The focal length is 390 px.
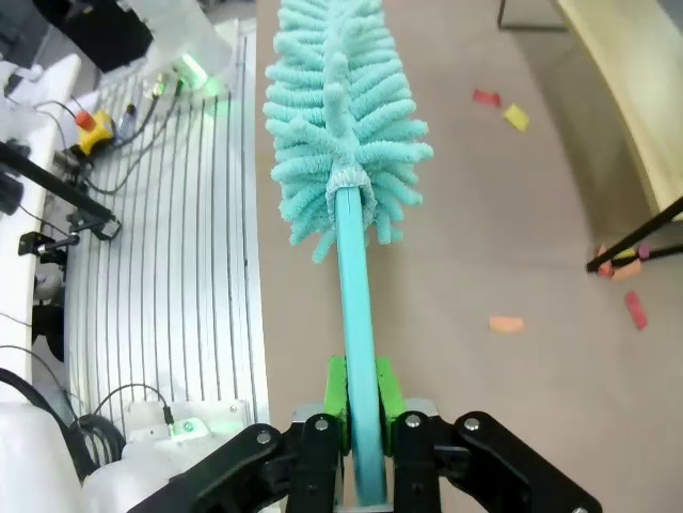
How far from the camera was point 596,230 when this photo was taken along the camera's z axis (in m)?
0.372

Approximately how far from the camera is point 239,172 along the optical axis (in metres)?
0.673

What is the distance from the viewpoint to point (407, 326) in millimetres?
414

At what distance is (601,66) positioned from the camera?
0.263 metres

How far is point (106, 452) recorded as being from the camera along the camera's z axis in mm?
609

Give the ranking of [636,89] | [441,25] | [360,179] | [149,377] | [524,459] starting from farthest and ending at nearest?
[149,377] > [441,25] > [636,89] > [360,179] > [524,459]

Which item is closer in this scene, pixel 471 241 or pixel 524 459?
pixel 524 459

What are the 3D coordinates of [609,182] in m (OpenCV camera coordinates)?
(0.337, -0.102, 0.376)

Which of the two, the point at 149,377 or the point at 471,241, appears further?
the point at 149,377

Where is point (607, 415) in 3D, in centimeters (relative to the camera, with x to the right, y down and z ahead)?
(30.0, 16.0, 32.3)

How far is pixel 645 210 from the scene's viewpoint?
35.6 centimetres

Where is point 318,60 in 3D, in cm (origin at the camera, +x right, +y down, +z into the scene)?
(-0.5, -8.8, 15.0)

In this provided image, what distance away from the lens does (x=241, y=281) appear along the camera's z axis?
2.058ft

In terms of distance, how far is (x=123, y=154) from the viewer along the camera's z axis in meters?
0.786

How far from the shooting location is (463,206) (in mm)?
425

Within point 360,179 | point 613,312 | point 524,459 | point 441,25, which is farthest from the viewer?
point 441,25

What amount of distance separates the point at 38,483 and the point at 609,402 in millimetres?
560

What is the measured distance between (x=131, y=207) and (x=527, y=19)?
2.630 ft

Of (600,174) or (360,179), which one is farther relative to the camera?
(600,174)

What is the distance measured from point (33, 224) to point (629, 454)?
3.595 feet

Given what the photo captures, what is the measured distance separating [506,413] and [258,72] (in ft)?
1.881

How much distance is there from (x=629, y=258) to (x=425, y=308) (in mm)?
250

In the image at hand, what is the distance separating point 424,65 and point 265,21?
0.307m
